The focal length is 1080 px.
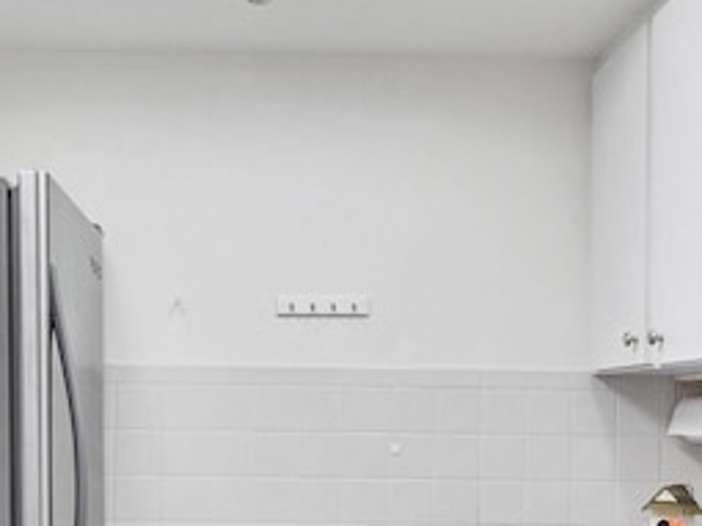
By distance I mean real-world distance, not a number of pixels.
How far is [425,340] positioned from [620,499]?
677 mm

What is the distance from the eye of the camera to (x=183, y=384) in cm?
283

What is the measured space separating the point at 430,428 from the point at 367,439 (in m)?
0.17

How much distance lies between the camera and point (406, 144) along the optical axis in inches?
118

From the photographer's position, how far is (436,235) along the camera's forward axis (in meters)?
2.98

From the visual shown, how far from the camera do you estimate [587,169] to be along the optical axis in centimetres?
304

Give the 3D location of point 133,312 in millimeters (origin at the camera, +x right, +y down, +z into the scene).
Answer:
(-583, 133, 2856)

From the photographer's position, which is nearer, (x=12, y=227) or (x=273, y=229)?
(x=12, y=227)

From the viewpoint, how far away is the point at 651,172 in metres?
2.55

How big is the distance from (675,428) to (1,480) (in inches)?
66.9

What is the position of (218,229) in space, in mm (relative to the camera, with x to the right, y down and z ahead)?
(-359, -86, 2922)

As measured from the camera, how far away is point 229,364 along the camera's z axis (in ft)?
9.38

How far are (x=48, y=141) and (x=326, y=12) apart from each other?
834 millimetres

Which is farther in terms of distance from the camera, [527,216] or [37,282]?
[527,216]

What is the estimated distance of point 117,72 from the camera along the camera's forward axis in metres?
2.95

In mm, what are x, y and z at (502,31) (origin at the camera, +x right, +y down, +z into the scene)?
(377, -574, 2840)

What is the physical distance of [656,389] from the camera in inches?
117

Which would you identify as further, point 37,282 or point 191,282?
point 191,282

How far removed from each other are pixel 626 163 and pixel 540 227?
1.17 feet

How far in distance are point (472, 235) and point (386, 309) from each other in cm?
31

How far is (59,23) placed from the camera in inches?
108
